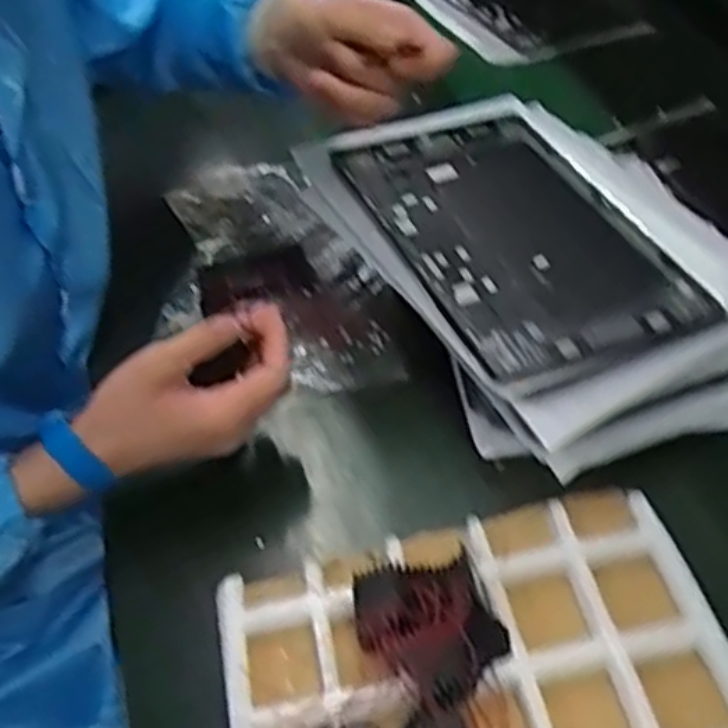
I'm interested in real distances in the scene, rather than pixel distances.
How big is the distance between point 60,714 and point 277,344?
35.6 centimetres

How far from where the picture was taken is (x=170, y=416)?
531 millimetres

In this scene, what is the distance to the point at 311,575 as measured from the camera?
1.686 ft

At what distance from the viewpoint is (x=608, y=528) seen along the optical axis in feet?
1.758

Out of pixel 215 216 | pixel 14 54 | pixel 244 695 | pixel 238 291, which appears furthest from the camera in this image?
pixel 215 216

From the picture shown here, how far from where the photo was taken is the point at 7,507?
514mm

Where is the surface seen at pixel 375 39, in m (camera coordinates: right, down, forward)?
(0.006, -0.184, 0.510)

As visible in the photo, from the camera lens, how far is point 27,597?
0.639m

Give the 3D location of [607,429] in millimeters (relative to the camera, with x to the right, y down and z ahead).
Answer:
(145, 39, 558)

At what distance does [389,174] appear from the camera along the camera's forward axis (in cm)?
67.4

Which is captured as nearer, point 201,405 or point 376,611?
point 376,611

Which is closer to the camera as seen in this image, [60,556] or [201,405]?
[201,405]

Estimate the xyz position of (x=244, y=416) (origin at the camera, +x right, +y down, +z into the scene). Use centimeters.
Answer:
(-7.2, 3.2, 54.8)

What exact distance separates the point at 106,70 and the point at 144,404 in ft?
0.994

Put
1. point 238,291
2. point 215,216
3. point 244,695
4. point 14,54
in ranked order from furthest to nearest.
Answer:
1. point 215,216
2. point 238,291
3. point 14,54
4. point 244,695

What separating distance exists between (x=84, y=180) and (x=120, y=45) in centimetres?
11.1

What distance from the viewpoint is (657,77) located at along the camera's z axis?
0.884 metres

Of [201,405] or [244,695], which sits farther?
[201,405]

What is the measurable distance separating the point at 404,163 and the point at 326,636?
36.0cm

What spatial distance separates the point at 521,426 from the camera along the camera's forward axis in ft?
1.784

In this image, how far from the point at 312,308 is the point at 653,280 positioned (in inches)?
9.99

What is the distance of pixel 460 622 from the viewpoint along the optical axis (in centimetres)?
46.3

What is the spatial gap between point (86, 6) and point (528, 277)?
0.388m
